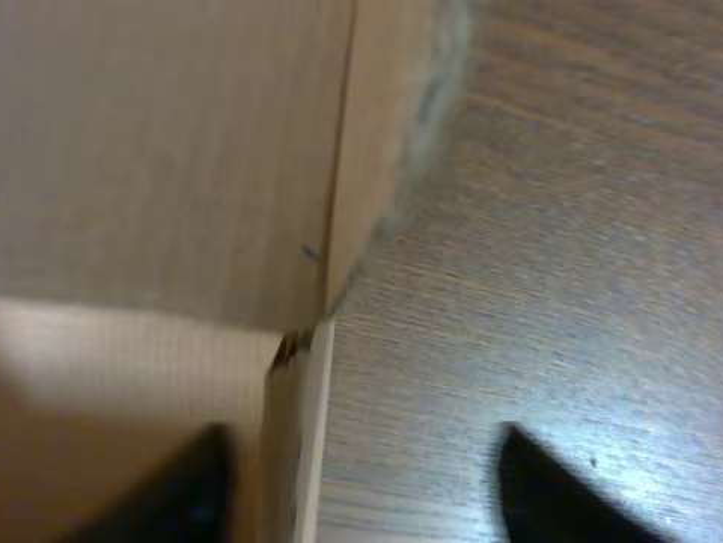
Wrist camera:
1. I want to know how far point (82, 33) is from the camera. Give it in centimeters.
Roughly 14.4 cm.
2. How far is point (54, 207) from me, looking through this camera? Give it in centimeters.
15.7 cm or so.
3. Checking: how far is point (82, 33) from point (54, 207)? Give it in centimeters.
~5.3 cm
